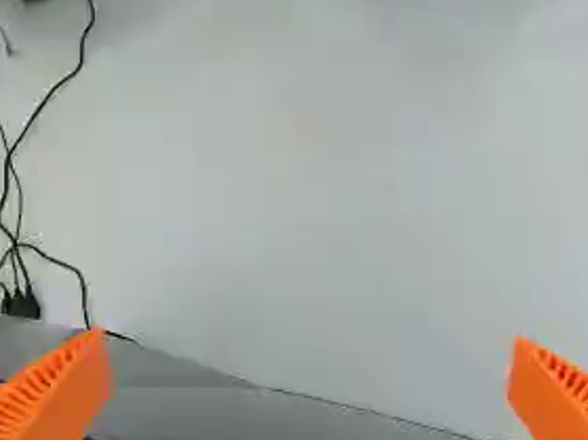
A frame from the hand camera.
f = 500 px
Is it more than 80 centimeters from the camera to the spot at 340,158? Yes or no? yes
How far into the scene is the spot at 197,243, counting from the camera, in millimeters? 1164 millimeters
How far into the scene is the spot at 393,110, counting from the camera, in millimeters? 1151 millimeters
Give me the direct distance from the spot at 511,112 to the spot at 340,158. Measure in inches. 15.1 inches
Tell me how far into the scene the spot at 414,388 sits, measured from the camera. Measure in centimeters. 94.4 centimeters
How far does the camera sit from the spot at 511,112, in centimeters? 108.2 centimeters
